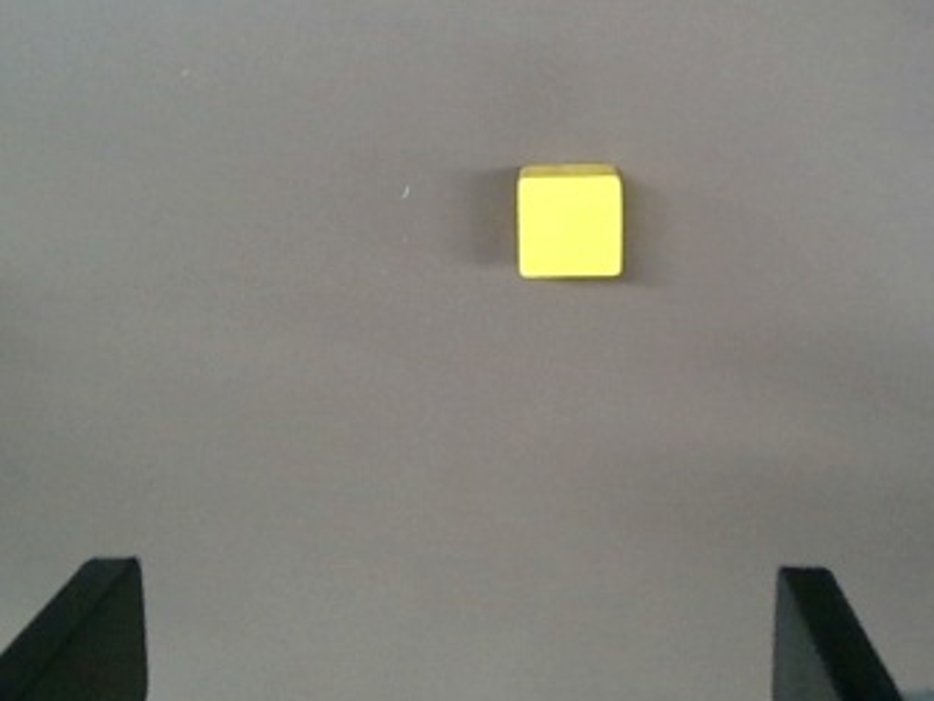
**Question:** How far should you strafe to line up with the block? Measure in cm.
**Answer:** It's 3 centimetres right.

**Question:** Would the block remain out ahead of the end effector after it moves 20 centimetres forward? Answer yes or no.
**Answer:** yes

